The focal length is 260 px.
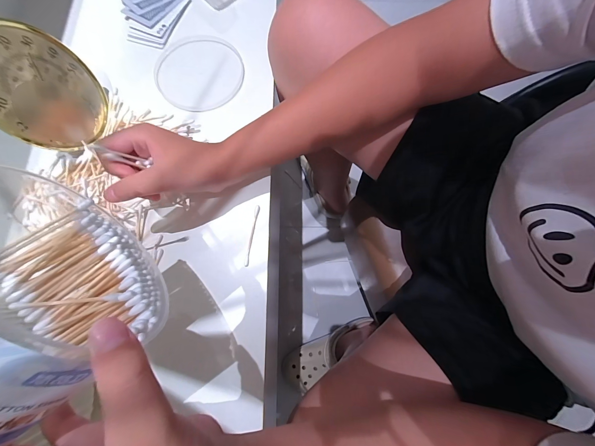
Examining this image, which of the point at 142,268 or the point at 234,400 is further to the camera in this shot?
the point at 234,400

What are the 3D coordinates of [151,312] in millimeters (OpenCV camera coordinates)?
(-89, 54, 157)

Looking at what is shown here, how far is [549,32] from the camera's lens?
0.524 ft

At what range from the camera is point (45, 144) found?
272mm

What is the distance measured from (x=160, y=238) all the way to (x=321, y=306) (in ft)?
1.413

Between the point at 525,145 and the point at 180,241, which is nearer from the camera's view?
the point at 525,145

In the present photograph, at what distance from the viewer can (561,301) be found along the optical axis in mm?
187

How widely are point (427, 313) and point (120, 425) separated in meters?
0.292

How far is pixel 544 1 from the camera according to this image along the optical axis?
0.154 m

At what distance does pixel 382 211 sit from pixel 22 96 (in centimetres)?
46.3

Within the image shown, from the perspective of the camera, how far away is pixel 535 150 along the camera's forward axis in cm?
20.5

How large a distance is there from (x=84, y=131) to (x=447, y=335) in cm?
46.7

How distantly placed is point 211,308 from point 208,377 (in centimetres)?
6.6

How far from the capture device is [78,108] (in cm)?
30.1

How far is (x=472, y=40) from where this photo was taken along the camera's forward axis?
0.613 ft

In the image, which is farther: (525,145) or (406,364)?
(406,364)

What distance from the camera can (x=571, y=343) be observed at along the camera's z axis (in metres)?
0.172

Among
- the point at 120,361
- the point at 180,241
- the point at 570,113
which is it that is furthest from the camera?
the point at 180,241

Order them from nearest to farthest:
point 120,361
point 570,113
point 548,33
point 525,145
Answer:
point 120,361
point 548,33
point 570,113
point 525,145

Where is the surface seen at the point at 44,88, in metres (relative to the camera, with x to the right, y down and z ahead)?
(-0.268, -0.143, 0.274)

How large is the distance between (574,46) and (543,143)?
6.5 centimetres

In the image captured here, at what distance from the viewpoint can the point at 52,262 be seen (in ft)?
0.575

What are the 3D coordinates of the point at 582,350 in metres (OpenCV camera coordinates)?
(0.183, 0.082, 0.166)
